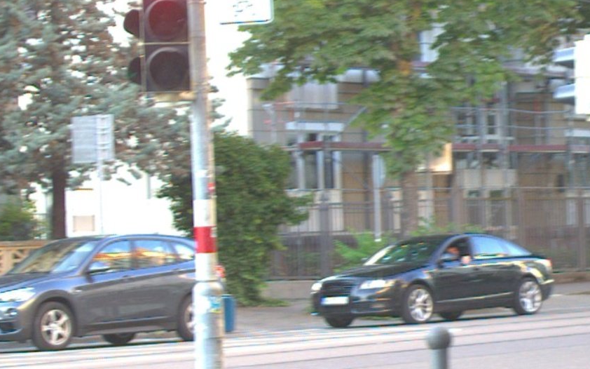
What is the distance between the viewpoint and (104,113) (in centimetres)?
4217

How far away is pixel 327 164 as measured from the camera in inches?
2261

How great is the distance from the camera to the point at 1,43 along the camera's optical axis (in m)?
42.0

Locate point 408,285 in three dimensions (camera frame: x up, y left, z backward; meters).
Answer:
(-1.58, -1.78, -37.59)

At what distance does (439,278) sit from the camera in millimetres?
38093

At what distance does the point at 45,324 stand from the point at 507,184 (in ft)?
109

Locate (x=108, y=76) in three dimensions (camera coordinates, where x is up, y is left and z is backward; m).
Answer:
(1.93, 3.35, -43.45)

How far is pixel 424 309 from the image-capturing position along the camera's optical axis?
3774 centimetres

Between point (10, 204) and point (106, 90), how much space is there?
810 cm

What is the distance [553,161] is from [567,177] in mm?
596

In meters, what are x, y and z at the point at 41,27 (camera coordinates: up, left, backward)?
(2.76, 4.47, -42.65)

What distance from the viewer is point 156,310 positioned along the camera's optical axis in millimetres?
33410

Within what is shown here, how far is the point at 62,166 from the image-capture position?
42650 mm

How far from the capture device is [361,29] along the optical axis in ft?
145

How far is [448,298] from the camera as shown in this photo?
38018mm
